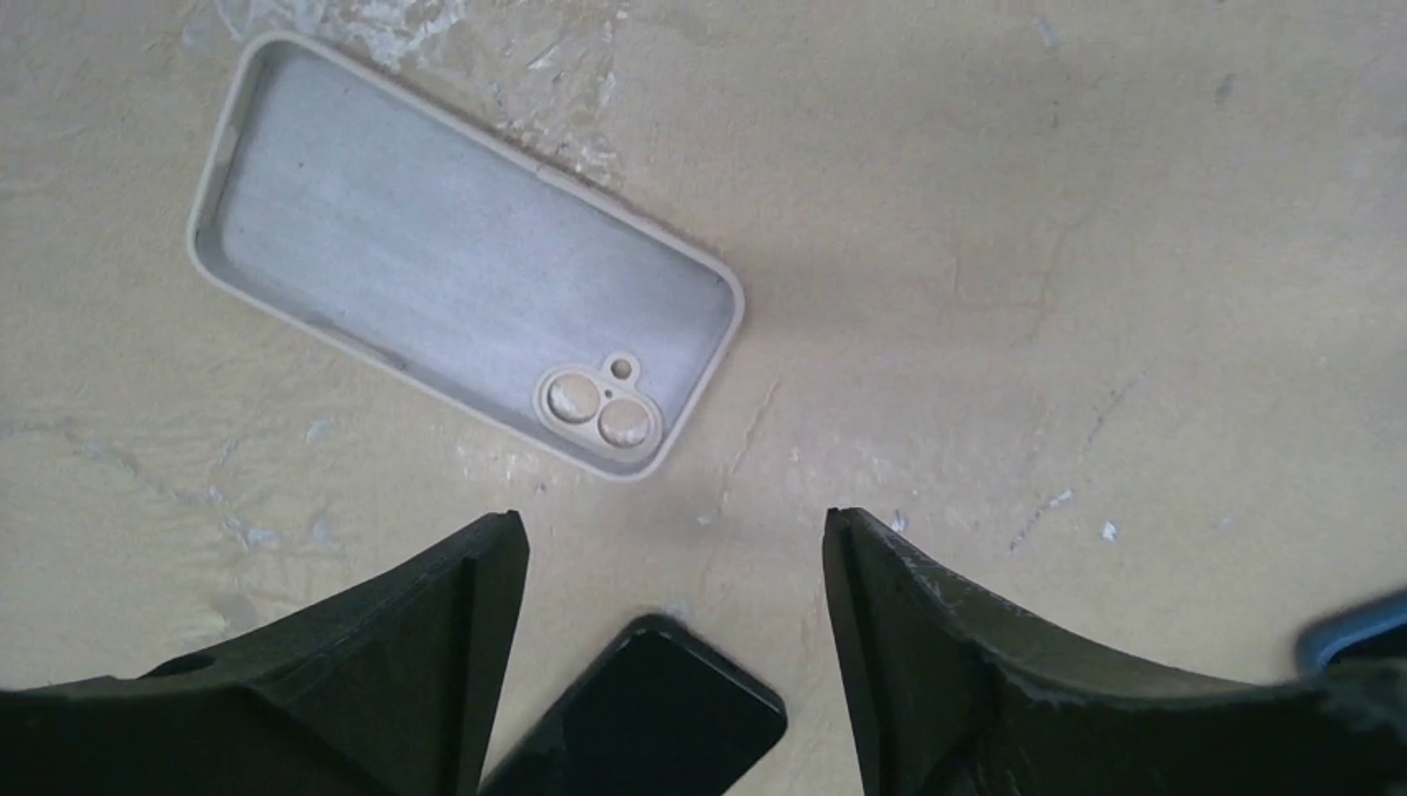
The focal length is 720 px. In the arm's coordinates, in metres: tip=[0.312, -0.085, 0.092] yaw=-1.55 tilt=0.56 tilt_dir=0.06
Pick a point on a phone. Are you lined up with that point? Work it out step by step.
Phone: at (661, 725)
Spot straight below the gripper: (693, 419)
Gap right in the image ≈ -0.011 m
Gap up in the image ≈ -0.116 m
Image right, in the arm's axes = (cos(yaw), sin(yaw)) = (cos(-1.55), sin(-1.55)) = (0.021, -1.000)
Image up, in the arm's axes = (-sin(yaw), cos(yaw)) = (1.000, 0.021)
Move = gap right · image right + gap up · image up = -0.011 · (0.021, -1.000) + (-0.116) · (1.000, 0.021) = (-0.116, 0.009) m
New position = tip + move = (0.312, -0.085) + (-0.116, 0.009) = (0.196, -0.076) m
Length of the move = √((-0.116)² + 0.009²) = 0.116 m
Lined up (within 0.02 m)? 0.116 ≥ 0.02, so no
